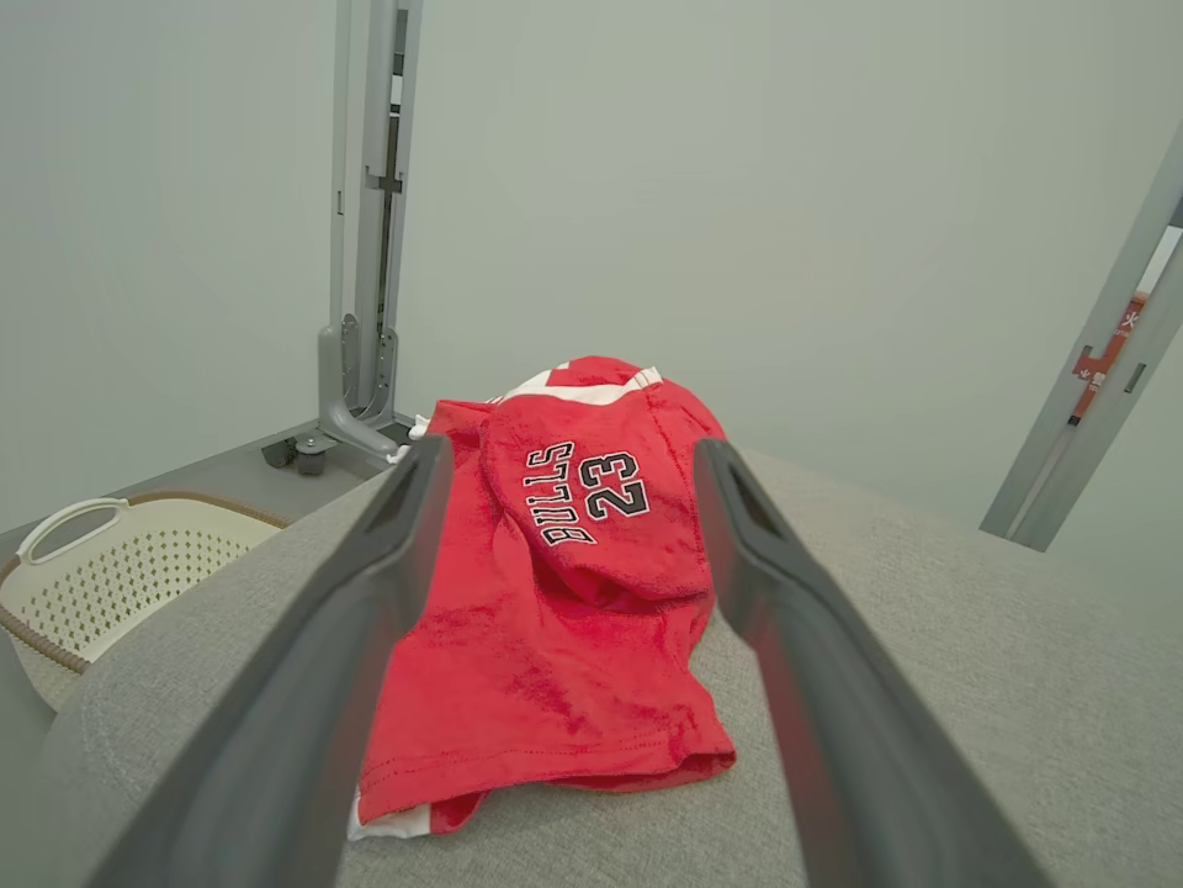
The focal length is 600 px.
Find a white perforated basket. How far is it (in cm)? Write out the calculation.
Location: (68, 600)
Edge pixels: (14, 644), (200, 494)
Apparent size = √((200 − 14)² + (644 − 494)²) = 239 px
Actual size ≈ 24.5 cm
Depth = focal length × actual size ÷ apparent size = 600 × 24.5 ÷ 239 = 61.5 cm
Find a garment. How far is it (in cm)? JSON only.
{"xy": [545, 692], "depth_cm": 25.1}
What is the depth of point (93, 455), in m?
0.760
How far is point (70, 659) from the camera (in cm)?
49.0
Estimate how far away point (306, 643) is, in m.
0.066
